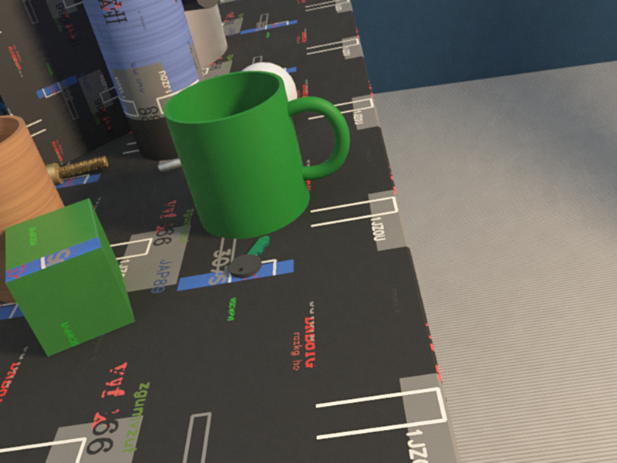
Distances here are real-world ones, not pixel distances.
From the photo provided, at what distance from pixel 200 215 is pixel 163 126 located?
0.434ft

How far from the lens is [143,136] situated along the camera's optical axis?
0.570 meters

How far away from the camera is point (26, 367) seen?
381 millimetres

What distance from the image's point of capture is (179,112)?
0.454 meters

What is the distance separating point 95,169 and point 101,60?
108mm

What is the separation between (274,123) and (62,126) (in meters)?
0.276

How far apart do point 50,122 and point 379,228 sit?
33.9 cm

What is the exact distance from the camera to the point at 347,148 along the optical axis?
44.7 cm

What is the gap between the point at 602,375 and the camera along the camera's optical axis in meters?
1.417

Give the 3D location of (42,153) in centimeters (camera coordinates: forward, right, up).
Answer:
(59.7, -24.3, 7.1)

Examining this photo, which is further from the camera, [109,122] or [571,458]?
[571,458]

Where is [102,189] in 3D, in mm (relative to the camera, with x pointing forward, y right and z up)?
(555, -174, 36)

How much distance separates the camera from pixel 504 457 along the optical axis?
1.300 metres

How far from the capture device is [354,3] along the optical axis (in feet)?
8.812

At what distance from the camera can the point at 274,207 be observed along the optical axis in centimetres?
44.2

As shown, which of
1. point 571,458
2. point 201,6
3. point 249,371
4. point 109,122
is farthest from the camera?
point 571,458

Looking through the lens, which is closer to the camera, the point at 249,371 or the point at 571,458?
the point at 249,371
